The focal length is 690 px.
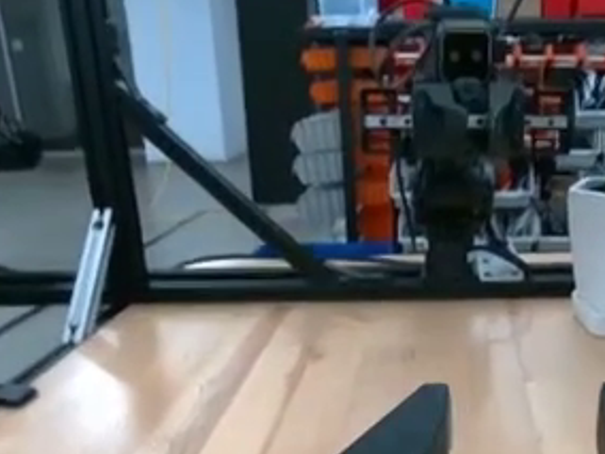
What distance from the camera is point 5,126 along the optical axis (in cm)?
95.6

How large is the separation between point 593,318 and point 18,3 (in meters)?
5.501

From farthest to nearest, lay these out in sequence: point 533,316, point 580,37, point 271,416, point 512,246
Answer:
1. point 580,37
2. point 512,246
3. point 533,316
4. point 271,416

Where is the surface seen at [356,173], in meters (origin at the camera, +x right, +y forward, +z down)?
(0.226, 2.812, -0.210)

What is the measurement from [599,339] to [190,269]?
0.487m

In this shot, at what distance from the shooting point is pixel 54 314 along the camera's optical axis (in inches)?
33.06

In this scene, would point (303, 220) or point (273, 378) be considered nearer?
point (273, 378)

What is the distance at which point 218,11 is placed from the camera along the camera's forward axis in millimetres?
5202

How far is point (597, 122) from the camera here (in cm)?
213.5

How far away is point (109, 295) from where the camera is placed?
804mm

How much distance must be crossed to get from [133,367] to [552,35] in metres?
1.970

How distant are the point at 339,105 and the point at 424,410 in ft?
9.164

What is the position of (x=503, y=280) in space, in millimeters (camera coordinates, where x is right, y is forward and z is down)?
(220, 735, 58)

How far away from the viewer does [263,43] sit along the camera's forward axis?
431.6 centimetres

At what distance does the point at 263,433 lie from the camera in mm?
507

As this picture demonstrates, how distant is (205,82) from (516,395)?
495.6cm

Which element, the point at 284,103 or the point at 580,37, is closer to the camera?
the point at 580,37

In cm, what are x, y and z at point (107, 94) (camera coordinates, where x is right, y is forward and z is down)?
(-18.8, 76.4, -13.0)

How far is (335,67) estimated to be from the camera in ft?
9.286

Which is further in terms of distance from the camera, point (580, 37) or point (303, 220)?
point (303, 220)

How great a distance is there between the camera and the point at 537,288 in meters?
0.723

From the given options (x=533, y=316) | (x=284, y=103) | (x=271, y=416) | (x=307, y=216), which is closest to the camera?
(x=271, y=416)

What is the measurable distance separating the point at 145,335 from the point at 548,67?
6.184 feet
